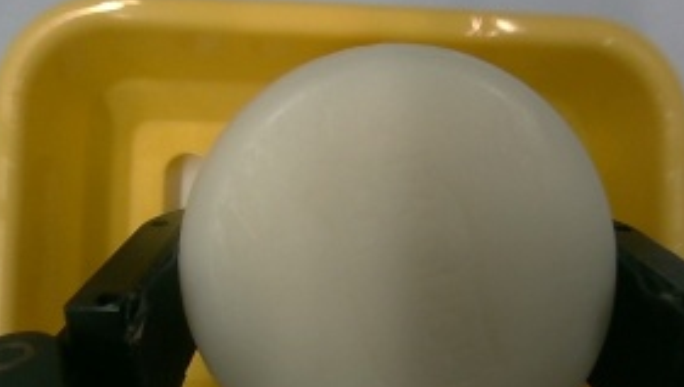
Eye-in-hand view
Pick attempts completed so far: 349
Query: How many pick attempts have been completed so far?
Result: So far, 349 pick attempts have been completed.
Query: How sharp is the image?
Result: The image is rather soft and blurry, with little fine detail.
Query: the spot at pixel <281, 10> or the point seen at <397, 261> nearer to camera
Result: the point seen at <397, 261>
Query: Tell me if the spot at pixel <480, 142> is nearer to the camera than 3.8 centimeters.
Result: no
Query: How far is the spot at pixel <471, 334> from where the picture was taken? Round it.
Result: 7 centimeters
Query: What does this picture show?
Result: A smooth, round, whitish object sits between two black gripper fingers, above a yellow plastic container with rounded corners.
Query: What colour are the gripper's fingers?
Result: The gripper's fingers are black.
